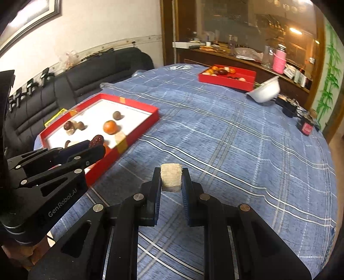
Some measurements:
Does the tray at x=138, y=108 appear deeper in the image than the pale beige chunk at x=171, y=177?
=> yes
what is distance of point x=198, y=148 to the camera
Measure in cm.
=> About 25 centimetres from the camera.
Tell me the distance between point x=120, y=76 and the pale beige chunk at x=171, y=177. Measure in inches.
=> ~53 inches
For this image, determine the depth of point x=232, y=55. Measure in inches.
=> 28 inches from the camera.
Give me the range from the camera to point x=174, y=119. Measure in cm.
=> Around 32 centimetres.
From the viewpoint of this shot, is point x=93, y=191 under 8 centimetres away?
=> no
